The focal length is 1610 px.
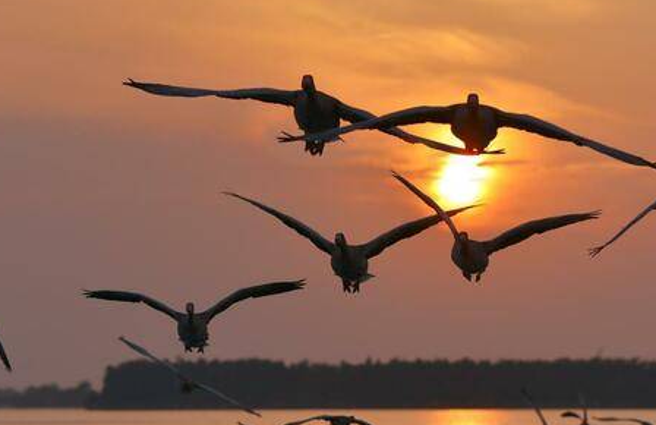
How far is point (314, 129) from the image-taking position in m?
24.3

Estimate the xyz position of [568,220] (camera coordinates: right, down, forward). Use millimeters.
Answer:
(3721, 122, 24777)

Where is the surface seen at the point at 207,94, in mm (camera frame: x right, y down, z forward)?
(-1600, -1562, 21519)

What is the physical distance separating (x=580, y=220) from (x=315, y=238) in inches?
219

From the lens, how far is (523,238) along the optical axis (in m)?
26.5

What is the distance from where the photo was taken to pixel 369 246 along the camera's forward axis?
2790 cm

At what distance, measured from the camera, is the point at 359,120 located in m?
24.0

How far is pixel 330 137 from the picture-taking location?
801 inches

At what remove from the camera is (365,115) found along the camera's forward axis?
2348 centimetres

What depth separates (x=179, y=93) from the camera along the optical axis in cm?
2196

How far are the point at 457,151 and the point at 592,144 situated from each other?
1817mm

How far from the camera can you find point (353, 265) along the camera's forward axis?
91.0 ft

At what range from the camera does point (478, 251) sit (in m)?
26.7

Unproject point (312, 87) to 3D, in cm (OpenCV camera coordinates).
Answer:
(-23, -188, 2425)
